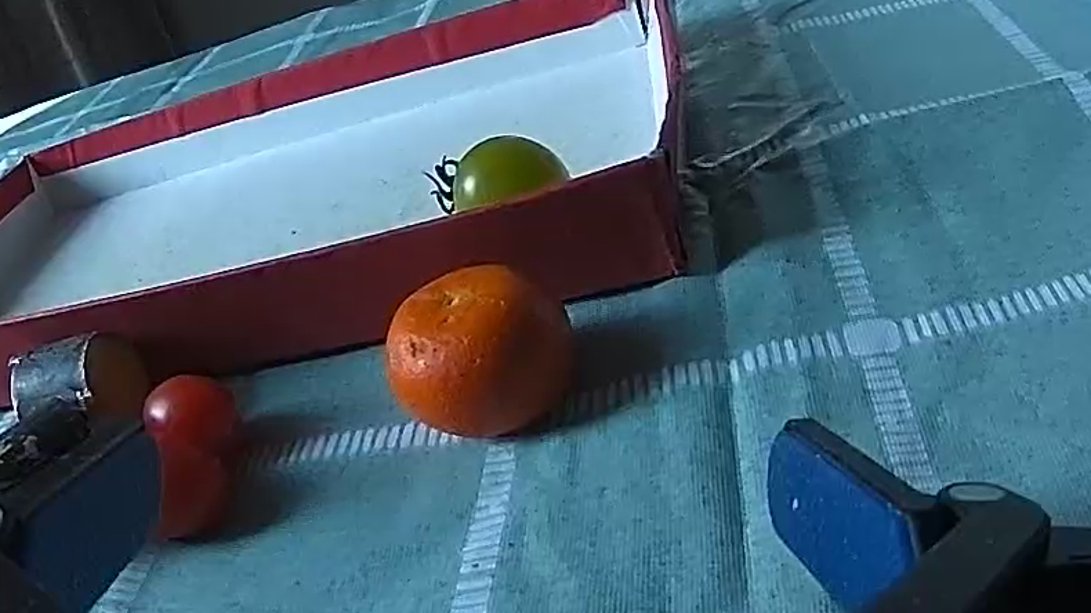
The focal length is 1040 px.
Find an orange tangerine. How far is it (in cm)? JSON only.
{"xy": [479, 351], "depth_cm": 22.8}
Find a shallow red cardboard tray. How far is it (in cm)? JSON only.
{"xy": [257, 330], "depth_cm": 28.8}
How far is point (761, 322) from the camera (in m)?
0.24
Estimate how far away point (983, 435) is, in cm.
18.2
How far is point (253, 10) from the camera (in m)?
1.41
